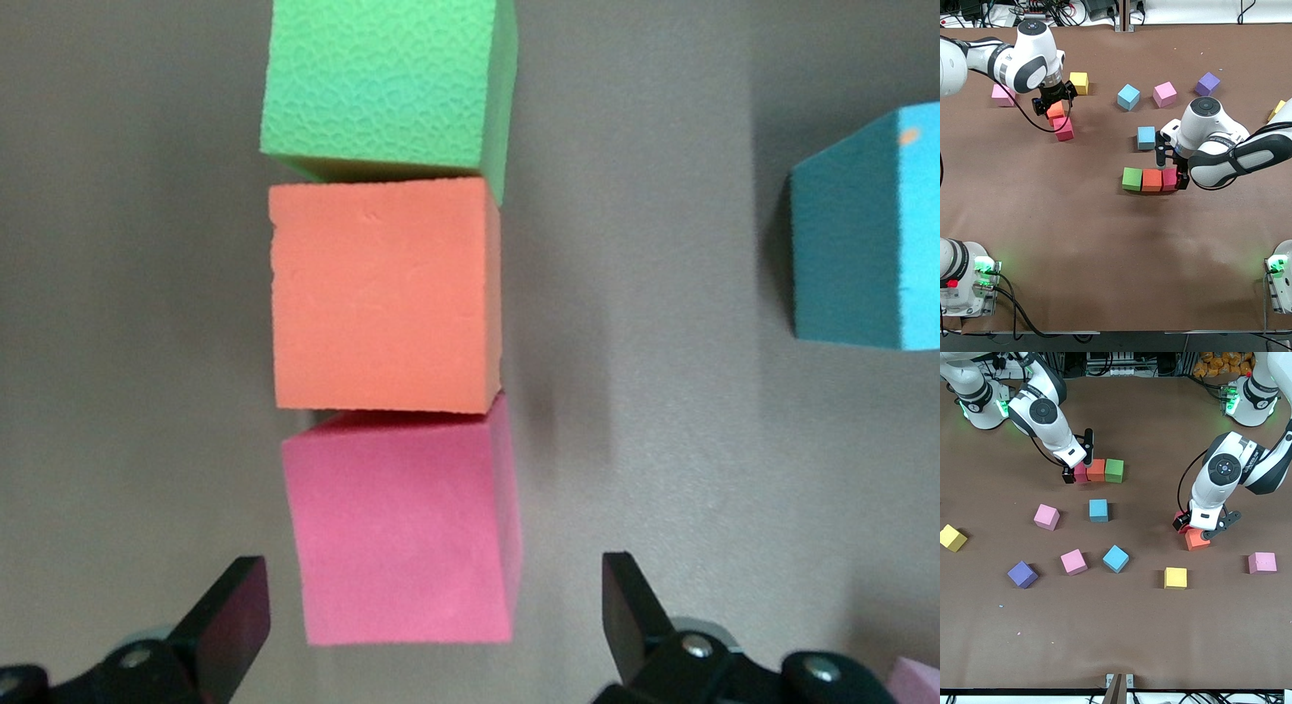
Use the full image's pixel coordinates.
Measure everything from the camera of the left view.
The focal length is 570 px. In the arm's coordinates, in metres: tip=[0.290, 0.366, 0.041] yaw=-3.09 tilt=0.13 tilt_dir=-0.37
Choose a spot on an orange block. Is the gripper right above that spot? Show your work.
Orange block: at (382, 294)
Spot straight below the gripper: (434, 561)
Gap right in the image ~ -0.011 m
Gap up in the image ~ 0.077 m
Image right, in the arm's axes = (cos(yaw), sin(yaw)) = (cos(-3.09), sin(-3.09)) = (-0.999, -0.052)
Image up, in the arm's axes = (-sin(yaw), cos(yaw)) = (0.052, -0.999)
Move = gap right * image right + gap up * image up = -0.011 * (-0.999, -0.052) + 0.077 * (0.052, -0.999) = (0.015, -0.076) m
Target = tip + move = (0.290, 0.366) + (0.015, -0.076) = (0.305, 0.290) m
Length of the move = sqrt(0.015**2 + (-0.076)**2) = 0.077 m
Lined up (within 0.02 m)? 0.077 >= 0.02, so no
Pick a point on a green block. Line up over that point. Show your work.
Green block: at (383, 80)
Spot straight below the gripper: (434, 561)
Gap right in the image ~ -0.009 m
Gap up in the image ~ 0.132 m
Image right, in the arm's axes = (cos(yaw), sin(yaw)) = (cos(-3.09), sin(-3.09)) = (-0.999, -0.052)
Image up, in the arm's axes = (-sin(yaw), cos(yaw)) = (0.052, -0.999)
Move = gap right * image right + gap up * image up = -0.009 * (-0.999, -0.052) + 0.132 * (0.052, -0.999) = (0.016, -0.131) m
Target = tip + move = (0.290, 0.366) + (0.016, -0.131) = (0.306, 0.235) m
Length of the move = sqrt(0.016**2 + (-0.131)**2) = 0.132 m
Lined up before moving (within 0.02 m)? 0.132 >= 0.02, so no
